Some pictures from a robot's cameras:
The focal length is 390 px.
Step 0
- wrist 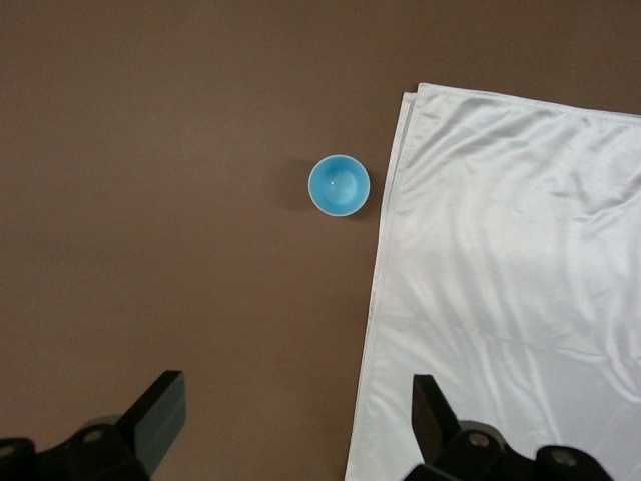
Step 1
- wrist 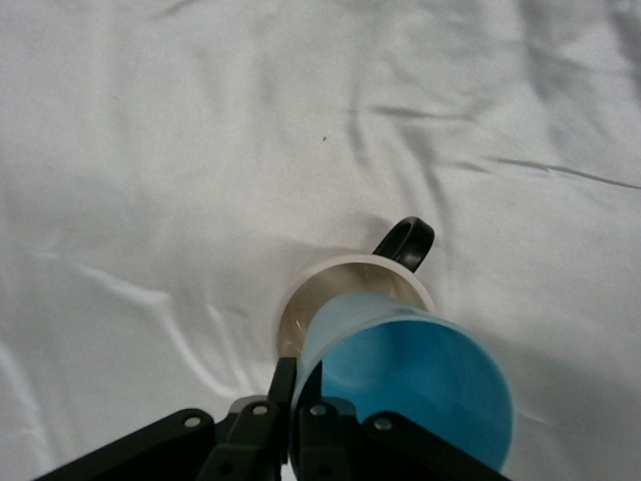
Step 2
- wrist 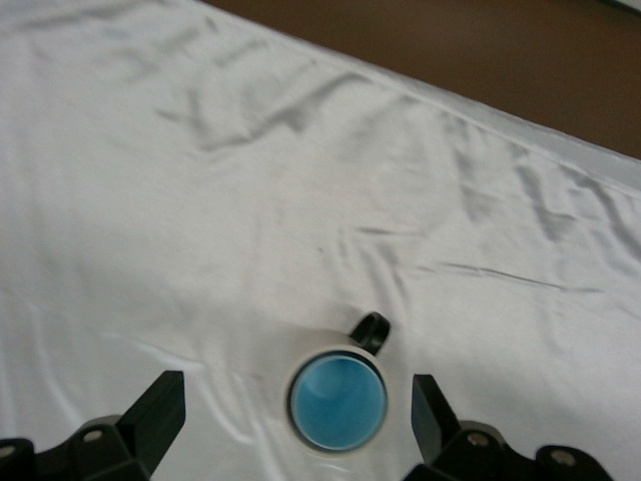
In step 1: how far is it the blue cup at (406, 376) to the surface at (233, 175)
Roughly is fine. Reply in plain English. It comes to 185 millimetres.
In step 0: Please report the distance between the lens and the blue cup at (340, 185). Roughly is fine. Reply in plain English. Depth: 559 millimetres.
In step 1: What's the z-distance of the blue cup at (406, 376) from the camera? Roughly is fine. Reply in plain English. The blue cup at (406, 376) sits about 207 millimetres away.
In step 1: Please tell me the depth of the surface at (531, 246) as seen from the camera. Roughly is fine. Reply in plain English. Approximately 301 millimetres.
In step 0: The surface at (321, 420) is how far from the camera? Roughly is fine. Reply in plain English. That's 615 millimetres.
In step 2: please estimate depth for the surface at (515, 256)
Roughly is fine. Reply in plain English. Roughly 424 millimetres.
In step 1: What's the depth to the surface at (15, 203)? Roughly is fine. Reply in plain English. 286 millimetres from the camera.
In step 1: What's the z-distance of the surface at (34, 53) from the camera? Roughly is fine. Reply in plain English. Around 278 millimetres.
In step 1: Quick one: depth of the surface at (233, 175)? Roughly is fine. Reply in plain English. About 290 millimetres.
